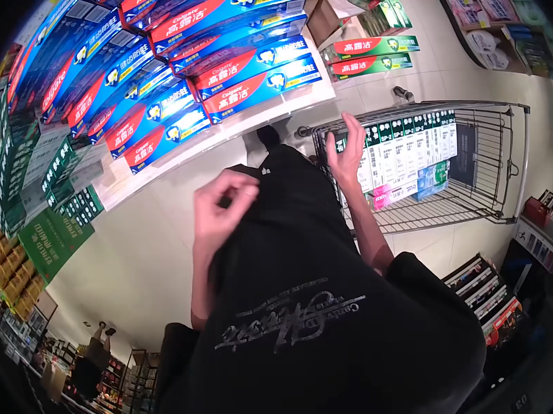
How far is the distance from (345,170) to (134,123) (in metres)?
0.448

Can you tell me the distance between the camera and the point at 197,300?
1.072 feet

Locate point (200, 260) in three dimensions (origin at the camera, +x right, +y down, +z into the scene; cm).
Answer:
(-11.4, 7.8, 29.6)

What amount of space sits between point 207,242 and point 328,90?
1.441ft

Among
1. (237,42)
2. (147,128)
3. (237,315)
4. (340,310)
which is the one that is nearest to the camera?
(340,310)

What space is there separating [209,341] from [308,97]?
0.521 m

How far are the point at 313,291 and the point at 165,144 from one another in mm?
417

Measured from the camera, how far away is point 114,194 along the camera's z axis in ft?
1.766

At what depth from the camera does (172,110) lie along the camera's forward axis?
1.124ft

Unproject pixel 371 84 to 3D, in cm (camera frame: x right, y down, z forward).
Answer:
(63.3, -85.6, 117.0)

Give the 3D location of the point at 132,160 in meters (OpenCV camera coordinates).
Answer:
(-0.344, -0.115, 0.414)

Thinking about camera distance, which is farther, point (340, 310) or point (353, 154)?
point (353, 154)

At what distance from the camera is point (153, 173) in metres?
0.526

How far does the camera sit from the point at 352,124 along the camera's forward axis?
0.368m

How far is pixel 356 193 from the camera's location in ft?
1.399

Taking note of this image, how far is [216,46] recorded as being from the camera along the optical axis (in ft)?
0.862

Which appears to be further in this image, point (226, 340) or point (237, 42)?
point (237, 42)

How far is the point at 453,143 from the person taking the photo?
64.6 centimetres

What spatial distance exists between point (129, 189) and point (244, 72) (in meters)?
0.470

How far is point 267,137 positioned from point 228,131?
0.900 m

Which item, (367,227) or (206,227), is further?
(367,227)

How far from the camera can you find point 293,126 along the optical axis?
4.153 feet

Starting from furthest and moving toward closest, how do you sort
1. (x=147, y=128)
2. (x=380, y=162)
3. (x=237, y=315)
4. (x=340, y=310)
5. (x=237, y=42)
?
(x=380, y=162) > (x=147, y=128) > (x=237, y=42) > (x=237, y=315) > (x=340, y=310)
